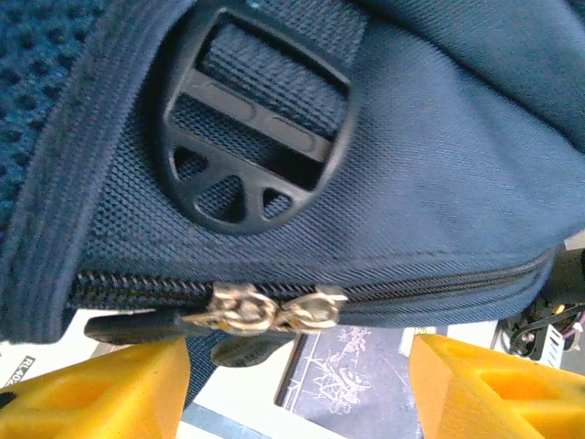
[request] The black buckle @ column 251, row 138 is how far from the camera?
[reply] 2.6 inches
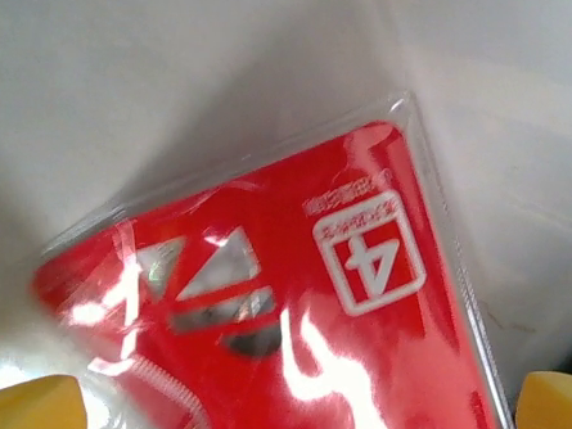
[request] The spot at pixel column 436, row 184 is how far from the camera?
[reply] 5.7 inches
